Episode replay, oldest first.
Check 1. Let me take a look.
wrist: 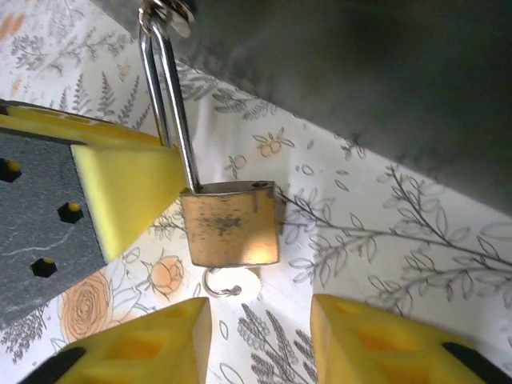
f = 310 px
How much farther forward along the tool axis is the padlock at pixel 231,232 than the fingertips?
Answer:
about 1.3 centimetres
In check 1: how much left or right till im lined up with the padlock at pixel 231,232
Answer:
left by 0.9 centimetres
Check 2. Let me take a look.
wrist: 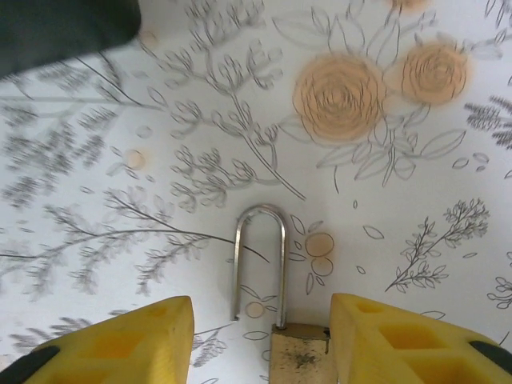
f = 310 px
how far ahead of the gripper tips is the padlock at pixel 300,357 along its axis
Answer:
about 2.0 centimetres
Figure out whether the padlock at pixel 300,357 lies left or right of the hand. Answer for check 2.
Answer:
right
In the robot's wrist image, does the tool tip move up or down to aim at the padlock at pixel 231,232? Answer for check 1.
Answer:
up
